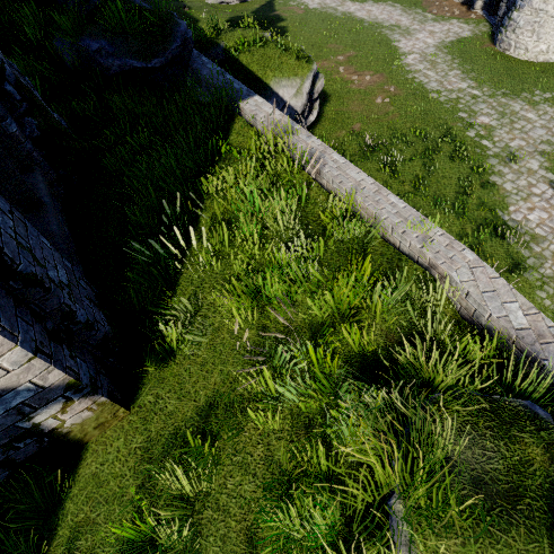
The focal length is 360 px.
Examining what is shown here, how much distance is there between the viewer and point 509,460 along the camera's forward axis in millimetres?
2900

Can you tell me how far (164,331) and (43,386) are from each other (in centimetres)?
153

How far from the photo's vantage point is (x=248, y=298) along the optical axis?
4580 millimetres

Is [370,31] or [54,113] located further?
[370,31]

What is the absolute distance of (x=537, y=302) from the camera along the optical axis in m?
9.11

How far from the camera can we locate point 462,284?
445 cm

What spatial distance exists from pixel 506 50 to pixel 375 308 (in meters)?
20.2

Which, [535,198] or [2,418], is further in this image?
[535,198]

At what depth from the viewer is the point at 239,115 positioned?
27.9 feet

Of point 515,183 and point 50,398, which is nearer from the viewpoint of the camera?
point 50,398

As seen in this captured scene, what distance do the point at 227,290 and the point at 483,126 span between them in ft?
46.7

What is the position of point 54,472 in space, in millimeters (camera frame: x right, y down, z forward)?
(-2209, 1947, 3950)

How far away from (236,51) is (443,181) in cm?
898

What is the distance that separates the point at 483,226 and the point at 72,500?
38.6 feet

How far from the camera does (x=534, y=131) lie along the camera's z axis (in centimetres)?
1317

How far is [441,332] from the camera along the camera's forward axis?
4.35 metres

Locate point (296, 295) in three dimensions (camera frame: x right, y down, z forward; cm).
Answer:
(25, 22, 451)

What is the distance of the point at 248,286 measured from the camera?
15.0 feet

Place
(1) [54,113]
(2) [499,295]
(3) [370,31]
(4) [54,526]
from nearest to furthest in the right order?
(4) [54,526], (2) [499,295], (1) [54,113], (3) [370,31]

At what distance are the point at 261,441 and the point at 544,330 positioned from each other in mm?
3388

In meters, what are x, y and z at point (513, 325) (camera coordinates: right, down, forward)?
(2.77, 0.56, 4.02)

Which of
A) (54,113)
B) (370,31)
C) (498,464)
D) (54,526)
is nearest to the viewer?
(498,464)

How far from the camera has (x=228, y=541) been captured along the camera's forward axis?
3.36 metres
